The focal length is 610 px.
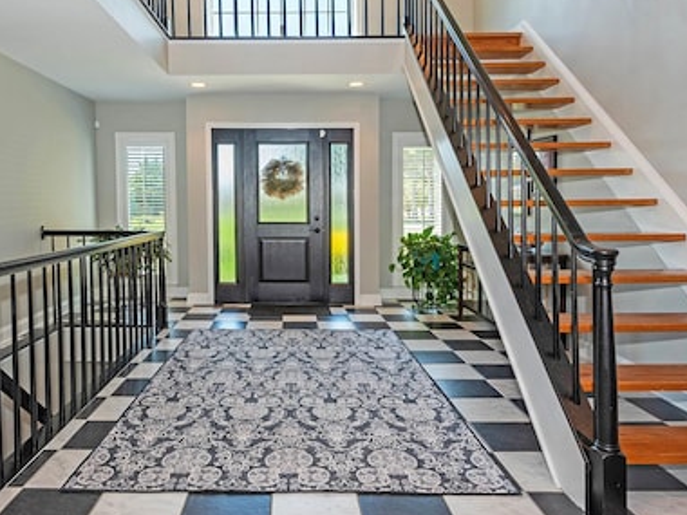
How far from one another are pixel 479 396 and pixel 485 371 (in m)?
0.54

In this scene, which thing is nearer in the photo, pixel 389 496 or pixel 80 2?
pixel 389 496

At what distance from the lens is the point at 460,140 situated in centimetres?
387

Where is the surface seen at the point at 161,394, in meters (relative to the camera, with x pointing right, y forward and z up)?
(-1.04, 3.39, -0.78)

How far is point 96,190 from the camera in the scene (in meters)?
6.87

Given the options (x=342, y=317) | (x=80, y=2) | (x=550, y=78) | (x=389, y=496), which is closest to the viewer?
(x=389, y=496)

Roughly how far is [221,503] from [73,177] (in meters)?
4.95

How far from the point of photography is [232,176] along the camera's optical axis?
654cm

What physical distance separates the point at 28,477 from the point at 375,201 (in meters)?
4.81

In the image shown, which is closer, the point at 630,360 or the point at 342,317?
the point at 630,360

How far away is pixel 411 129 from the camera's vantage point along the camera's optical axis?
281 inches

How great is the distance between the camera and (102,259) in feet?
11.6

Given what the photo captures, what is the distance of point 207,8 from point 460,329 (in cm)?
452

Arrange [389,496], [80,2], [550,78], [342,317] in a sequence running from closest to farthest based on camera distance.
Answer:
1. [389,496]
2. [80,2]
3. [550,78]
4. [342,317]

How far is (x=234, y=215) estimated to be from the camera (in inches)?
259

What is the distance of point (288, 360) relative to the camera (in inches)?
167

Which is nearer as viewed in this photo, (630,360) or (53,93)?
(630,360)

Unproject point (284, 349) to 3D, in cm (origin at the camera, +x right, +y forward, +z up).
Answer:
(-45, 455, -69)

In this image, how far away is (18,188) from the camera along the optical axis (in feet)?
16.3

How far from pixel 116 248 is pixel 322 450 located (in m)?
1.85

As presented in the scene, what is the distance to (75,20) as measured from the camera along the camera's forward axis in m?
3.78

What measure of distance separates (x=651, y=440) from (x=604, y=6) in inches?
122

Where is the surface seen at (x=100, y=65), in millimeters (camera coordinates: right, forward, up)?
(-2097, 5043, 1652)
